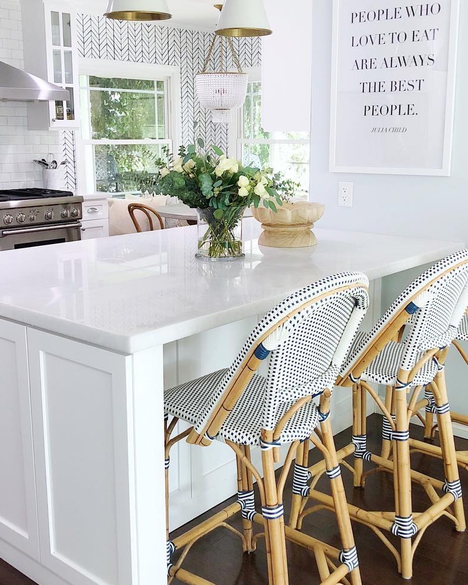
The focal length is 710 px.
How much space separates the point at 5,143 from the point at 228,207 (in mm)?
4035

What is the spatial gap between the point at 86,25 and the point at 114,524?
5748 mm

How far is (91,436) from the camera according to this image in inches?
72.7

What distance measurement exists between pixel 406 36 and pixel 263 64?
2.94 feet

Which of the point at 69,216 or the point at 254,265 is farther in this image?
the point at 69,216

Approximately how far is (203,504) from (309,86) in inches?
85.3

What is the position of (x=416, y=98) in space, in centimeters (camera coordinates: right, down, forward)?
(82, -87, 318)

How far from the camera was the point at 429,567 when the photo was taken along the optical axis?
7.36 feet

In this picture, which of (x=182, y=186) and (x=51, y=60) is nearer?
(x=182, y=186)

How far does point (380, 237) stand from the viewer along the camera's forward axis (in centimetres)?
328

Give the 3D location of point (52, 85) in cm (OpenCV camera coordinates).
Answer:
(-146, -166, 574)

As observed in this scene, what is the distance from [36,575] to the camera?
2.16 metres

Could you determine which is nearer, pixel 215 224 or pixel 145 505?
pixel 145 505

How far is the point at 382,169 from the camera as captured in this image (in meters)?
3.36

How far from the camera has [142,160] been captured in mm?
7443

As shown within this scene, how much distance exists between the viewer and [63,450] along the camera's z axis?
1.94 meters

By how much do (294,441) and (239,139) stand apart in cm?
644

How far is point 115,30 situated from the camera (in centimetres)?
689

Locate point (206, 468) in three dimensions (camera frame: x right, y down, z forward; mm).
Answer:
(-98, 632, 2524)

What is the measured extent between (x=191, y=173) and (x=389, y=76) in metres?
1.23

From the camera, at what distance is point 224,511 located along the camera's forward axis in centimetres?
225

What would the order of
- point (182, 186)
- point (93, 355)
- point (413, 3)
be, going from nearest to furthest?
1. point (93, 355)
2. point (182, 186)
3. point (413, 3)

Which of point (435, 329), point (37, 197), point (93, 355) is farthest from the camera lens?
point (37, 197)
